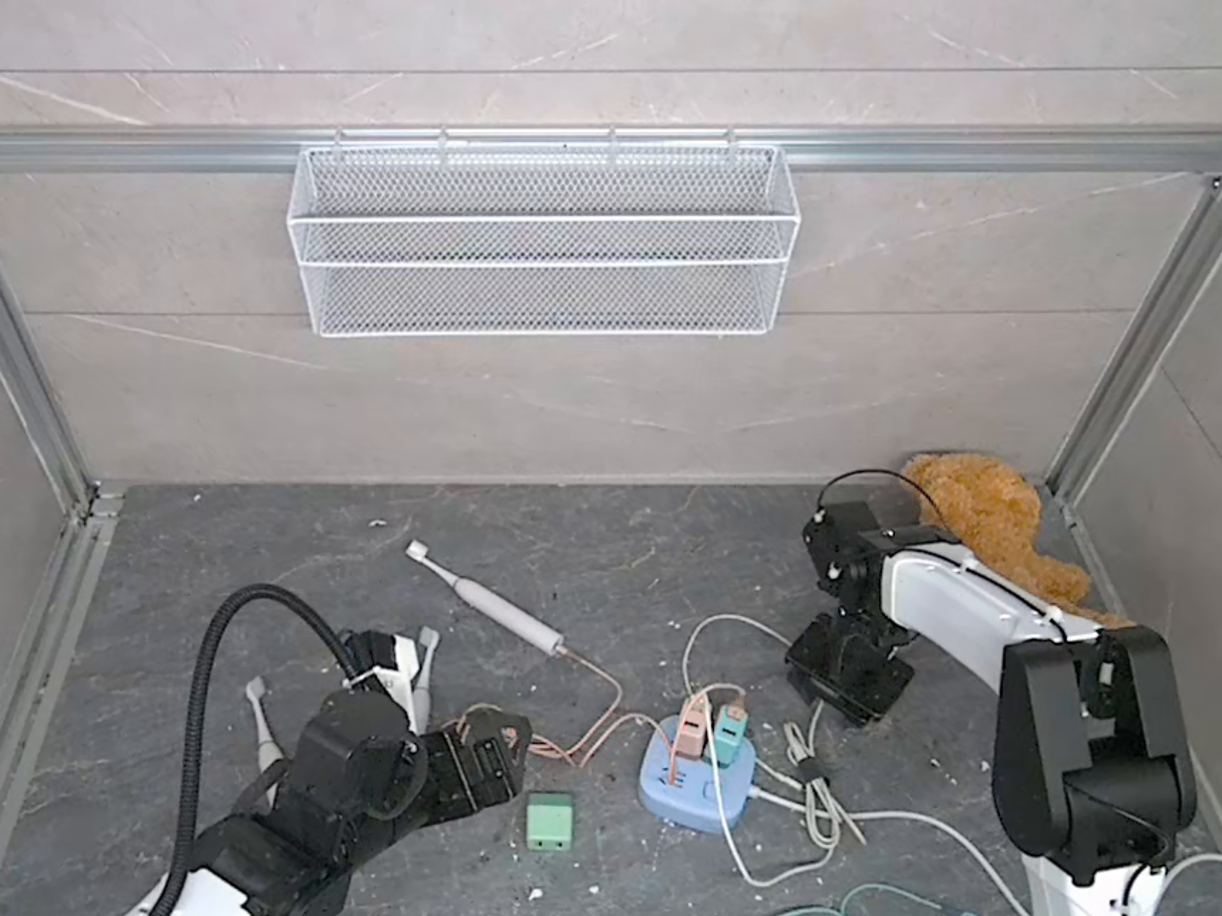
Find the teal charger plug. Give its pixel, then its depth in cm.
(731, 724), 93.6 cm
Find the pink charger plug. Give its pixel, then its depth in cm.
(692, 726), 93.6 cm
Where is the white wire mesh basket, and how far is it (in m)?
(606, 255), 0.900 m
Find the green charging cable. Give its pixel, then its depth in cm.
(925, 898), 91.3 cm
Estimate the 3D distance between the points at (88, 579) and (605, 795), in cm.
63.2
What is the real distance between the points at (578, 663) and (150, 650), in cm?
44.9
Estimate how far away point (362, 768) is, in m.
0.63
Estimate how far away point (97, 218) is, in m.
1.01
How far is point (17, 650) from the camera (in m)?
1.15
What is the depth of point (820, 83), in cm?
90.1
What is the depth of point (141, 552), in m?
1.18
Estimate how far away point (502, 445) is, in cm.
122.5
